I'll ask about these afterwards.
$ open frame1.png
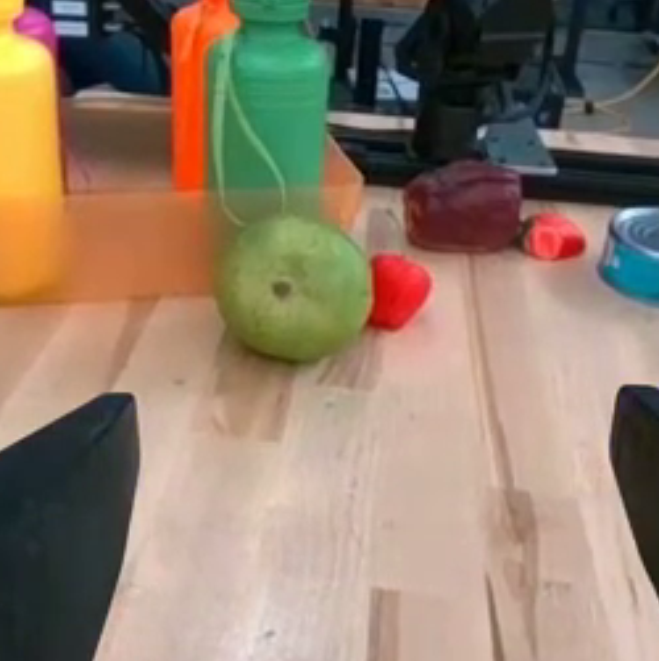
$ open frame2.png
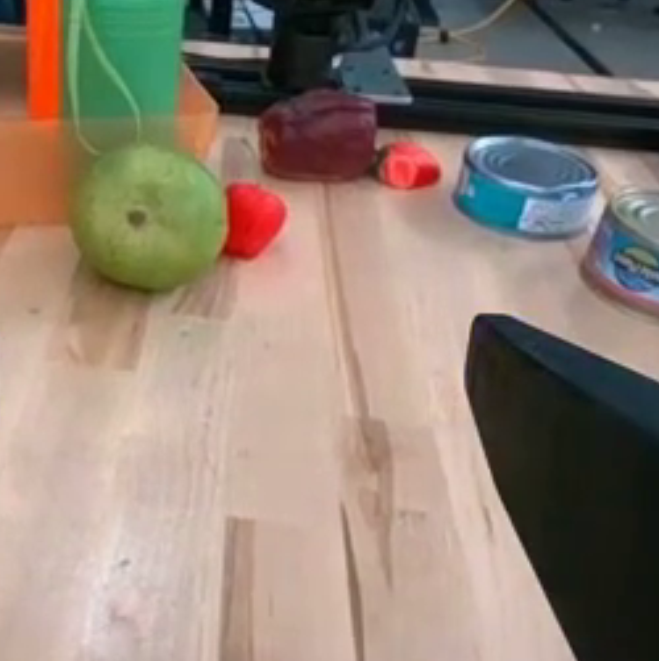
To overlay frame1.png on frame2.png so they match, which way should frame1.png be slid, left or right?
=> left
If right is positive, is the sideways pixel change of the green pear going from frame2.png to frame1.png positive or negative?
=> positive
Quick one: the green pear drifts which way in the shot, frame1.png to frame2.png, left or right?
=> left
